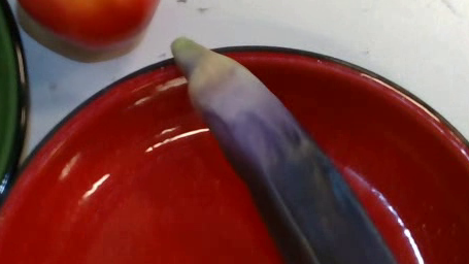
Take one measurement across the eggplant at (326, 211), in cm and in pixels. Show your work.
Physical span ≈ 4.1 cm
Endpoints: (274, 239), (356, 197)
Span in pixels = √((356 − 274)² + (239 − 197)²) = 92 px
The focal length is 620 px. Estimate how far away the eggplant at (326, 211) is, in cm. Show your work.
Distance from the camera = focal length × physical span ÷ span in pixels = 620 × 4.1 ÷ 92 = 27.6 cm
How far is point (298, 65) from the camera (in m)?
0.286
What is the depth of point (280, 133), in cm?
27.9
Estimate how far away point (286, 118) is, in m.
0.283
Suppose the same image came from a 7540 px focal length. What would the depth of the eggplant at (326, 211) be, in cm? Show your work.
Distance from the camera = focal length × physical span ÷ span in pixels = 7540 × 4.1 ÷ 92 = 336.0 cm
